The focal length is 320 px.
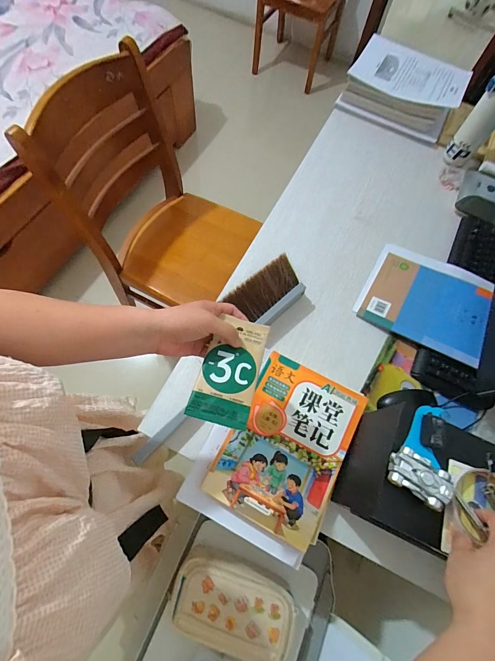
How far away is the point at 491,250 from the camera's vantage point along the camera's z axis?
0.71 meters

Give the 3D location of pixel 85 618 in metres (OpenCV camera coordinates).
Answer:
(-0.116, 0.205, 0.226)

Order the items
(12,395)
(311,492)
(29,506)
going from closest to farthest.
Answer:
(29,506) → (12,395) → (311,492)

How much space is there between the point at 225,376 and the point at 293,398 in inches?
8.42

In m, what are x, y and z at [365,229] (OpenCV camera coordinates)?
(0.280, -0.237, 0.748)

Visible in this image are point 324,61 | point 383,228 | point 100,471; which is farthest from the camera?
point 324,61

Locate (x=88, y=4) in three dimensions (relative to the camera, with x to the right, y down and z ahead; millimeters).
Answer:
(-782, -1605, 1561)

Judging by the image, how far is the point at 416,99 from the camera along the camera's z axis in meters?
0.82

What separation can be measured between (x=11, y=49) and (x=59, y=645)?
2173 mm

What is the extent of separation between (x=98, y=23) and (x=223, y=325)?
2.11m

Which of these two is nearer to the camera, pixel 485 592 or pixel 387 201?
pixel 485 592

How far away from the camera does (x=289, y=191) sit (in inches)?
30.85

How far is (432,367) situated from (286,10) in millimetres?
2144

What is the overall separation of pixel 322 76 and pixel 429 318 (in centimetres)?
208.5

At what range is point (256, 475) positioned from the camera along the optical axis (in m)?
0.51

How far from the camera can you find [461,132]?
0.78 meters

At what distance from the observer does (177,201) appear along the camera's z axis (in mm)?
1168

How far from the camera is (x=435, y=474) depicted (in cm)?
37.0

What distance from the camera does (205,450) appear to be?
54.0 centimetres

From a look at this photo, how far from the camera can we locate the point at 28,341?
34.6cm

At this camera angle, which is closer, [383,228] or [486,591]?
[486,591]

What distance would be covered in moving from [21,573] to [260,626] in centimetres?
50.5

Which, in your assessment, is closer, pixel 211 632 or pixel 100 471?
pixel 100 471
